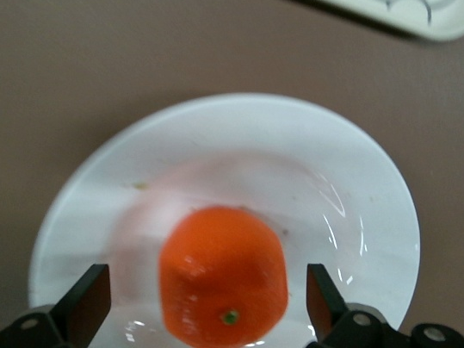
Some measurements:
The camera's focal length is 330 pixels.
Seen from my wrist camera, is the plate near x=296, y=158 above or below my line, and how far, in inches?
up 2.0 inches
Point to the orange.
x=223, y=275
